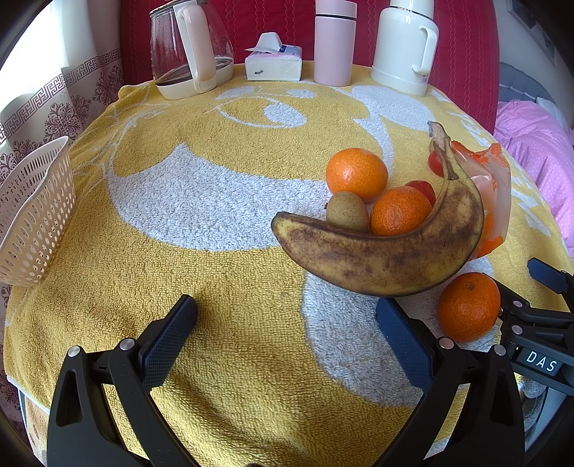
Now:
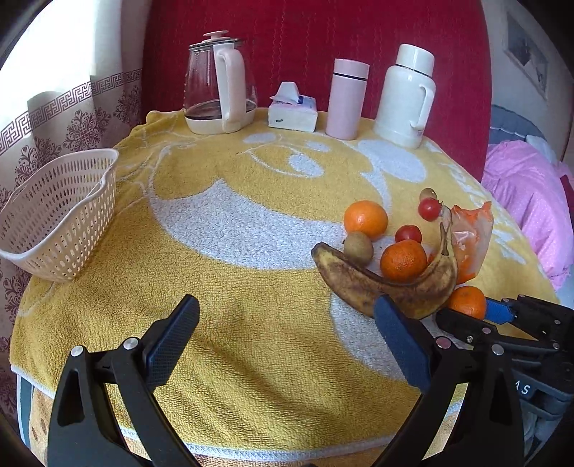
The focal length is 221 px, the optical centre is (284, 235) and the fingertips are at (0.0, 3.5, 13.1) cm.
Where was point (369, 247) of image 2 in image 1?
[362, 211]
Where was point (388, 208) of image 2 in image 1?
[389, 159]
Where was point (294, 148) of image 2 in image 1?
[272, 98]
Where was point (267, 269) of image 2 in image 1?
[220, 250]
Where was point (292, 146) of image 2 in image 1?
[270, 96]
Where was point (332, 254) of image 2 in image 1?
[292, 220]
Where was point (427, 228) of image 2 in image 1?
[441, 185]
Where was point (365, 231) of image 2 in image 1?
[356, 190]
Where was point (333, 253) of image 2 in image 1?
[293, 219]
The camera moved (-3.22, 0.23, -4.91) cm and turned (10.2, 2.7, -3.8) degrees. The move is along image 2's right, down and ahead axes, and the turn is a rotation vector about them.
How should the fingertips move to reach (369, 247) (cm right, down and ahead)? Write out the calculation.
In image 1: (362, 211)
Lens distortion: too large to triangulate
Depth ≈ 16.9 cm
Right of the camera ≈ 6.9 cm
Down from the camera ≈ 1.0 cm
From the fingertips = (right, down, depth) - fingertips = (6.9, 1.0, 16.9) - (0.0, 3.5, 13.1) = (6.9, -2.5, 3.8) cm
Would the fingertips close on that exact spot? no
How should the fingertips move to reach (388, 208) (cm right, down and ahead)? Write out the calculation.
In image 1: (389, 159)
Lens distortion: too large to triangulate
Depth ≈ 24.2 cm
Right of the camera ≈ 12.4 cm
Down from the camera ≈ -3.2 cm
From the fingertips = (right, down, depth) - fingertips = (12.4, -3.2, 24.2) - (0.0, 3.5, 13.1) = (12.4, -6.7, 11.1) cm
Would the fingertips close on that exact spot? no
